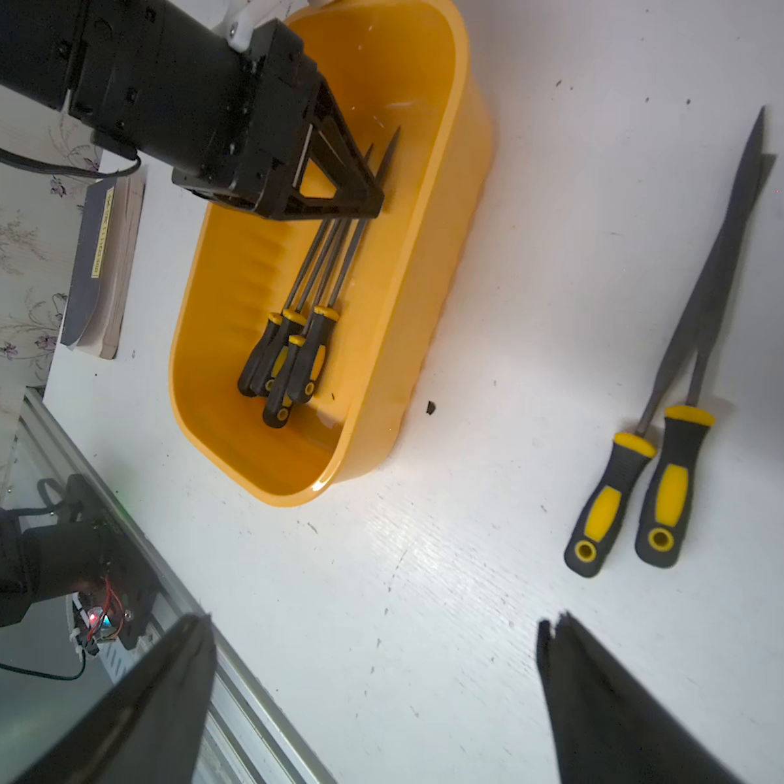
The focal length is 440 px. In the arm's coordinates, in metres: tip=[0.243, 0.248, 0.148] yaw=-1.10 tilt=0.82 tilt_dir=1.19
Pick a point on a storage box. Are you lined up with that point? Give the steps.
Storage box: at (416, 259)
Going straight down, the gripper lands at: (538, 535)
Offset right in the picture: about -0.034 m
Offset up in the picture: about 0.116 m
Picture right, in the arm's axes = (cos(yaw), sin(yaw)) = (cos(-1.10), sin(-1.10)) = (0.454, -0.891)
Picture up, in the arm's axes = (-sin(yaw), cos(yaw)) = (0.891, 0.454)
Move = offset right * picture right + offset up * picture up = -0.034 * (0.454, -0.891) + 0.116 * (0.891, 0.454) = (0.088, 0.083) m
Target = tip + move = (0.243, 0.248) + (0.088, 0.083) = (0.331, 0.331) m
Length of the move = sqrt(0.088^2 + 0.083^2) = 0.121 m
Lined up (within 0.02 m)? 0.121 >= 0.02, so no
